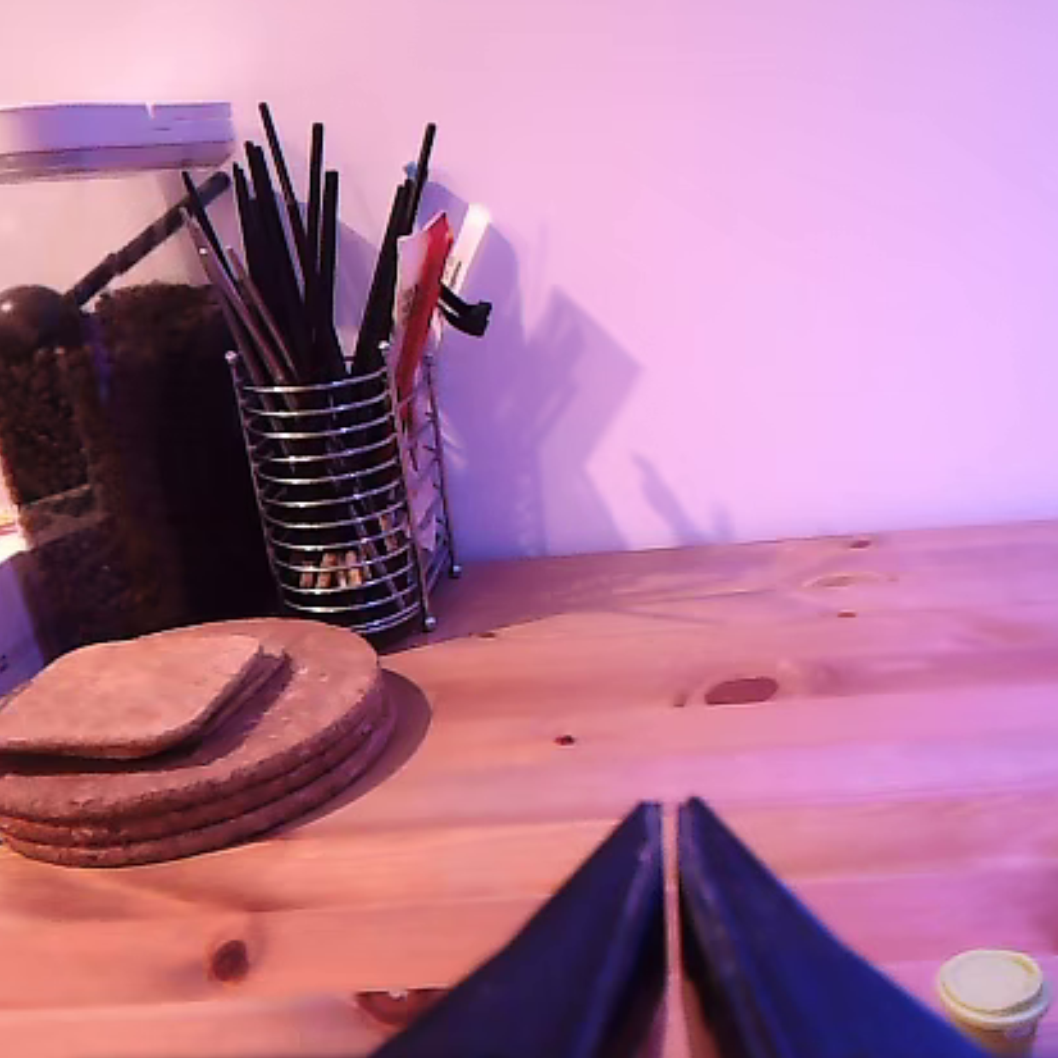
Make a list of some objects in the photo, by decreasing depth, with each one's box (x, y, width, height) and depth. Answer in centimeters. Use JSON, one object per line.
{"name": "metal wire utensil holder", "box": [228, 351, 233, 284], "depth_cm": 57.9}
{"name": "red packet", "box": [392, 213, 61, 220], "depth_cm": 57.0}
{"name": "black chopstick", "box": [356, 182, 56, 184], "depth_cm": 56.9}
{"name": "black chopstick", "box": [315, 172, 31, 207], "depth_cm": 55.9}
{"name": "black chopstick", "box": [228, 248, 74, 139], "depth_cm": 55.6}
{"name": "black chopstick", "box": [243, 141, 72, 241], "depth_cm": 54.3}
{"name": "black chopstick", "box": [259, 102, 59, 185], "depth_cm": 54.3}

